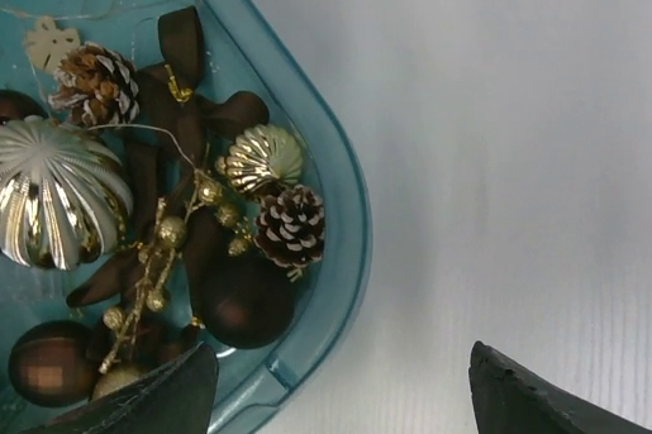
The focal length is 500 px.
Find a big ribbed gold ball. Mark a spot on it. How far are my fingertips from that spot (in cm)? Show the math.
Where the fingertips would meet: pixel (343, 355), depth: about 14.9 cm
Big ribbed gold ball: pixel (43, 189), depth: about 22.3 cm
Ahead = object depth - fingertip depth = 22.3 - 14.9 = 7.4 cm
Right of the fingertips: about -13.8 cm
Down from the fingertips: about -6.5 cm
Total distance = sqrt(ahead^2 + right^2 + down^2) = sqrt(7.4^2 + (-13.8)^2 + (-6.5)^2) = 17.0 cm
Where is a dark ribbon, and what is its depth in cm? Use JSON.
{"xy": [179, 37], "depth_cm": 25.5}
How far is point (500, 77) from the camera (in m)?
0.24
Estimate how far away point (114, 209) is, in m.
0.24
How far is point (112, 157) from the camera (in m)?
0.24
